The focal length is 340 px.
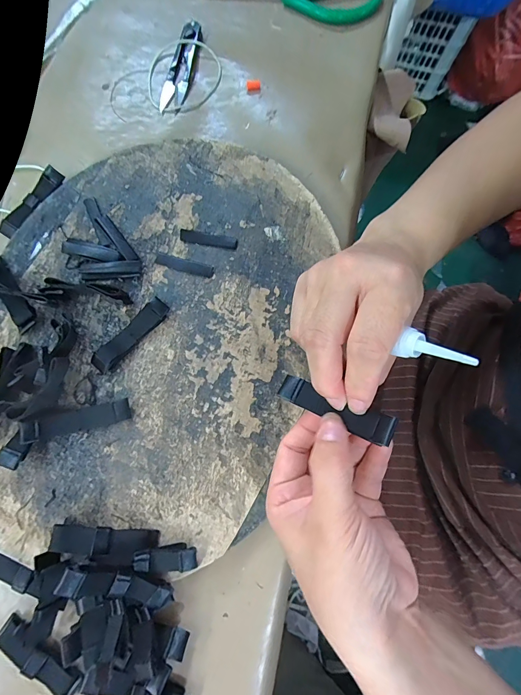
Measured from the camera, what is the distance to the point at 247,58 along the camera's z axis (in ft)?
1.073

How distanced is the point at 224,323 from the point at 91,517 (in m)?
0.168

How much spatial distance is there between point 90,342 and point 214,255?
12.0 centimetres

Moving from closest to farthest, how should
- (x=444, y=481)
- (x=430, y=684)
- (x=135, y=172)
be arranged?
(x=430, y=684) → (x=135, y=172) → (x=444, y=481)

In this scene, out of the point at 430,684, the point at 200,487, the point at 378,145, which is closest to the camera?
the point at 430,684

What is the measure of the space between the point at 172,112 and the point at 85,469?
32.0 centimetres

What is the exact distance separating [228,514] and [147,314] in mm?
158

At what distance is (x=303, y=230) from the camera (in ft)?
0.934

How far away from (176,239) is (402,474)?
31.0 centimetres

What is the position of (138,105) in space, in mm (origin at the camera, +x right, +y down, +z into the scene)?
(-115, -228, 319)

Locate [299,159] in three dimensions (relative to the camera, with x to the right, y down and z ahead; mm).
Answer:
(35, -171, 309)

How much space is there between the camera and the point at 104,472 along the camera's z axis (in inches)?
9.56

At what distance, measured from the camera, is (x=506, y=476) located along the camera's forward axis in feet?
0.931

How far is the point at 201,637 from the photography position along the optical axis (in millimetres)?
236

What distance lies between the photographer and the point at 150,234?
0.280m

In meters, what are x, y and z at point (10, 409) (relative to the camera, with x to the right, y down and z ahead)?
(-0.172, 0.042, 0.233)

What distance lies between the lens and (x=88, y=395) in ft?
0.833

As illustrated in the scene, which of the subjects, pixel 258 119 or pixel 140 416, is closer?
pixel 140 416

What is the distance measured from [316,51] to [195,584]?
0.477 meters

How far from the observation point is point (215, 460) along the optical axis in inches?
9.70

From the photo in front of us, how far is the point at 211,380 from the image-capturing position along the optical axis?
10.16 inches

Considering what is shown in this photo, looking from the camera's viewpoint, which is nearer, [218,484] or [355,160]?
[218,484]

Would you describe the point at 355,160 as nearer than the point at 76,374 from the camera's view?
No
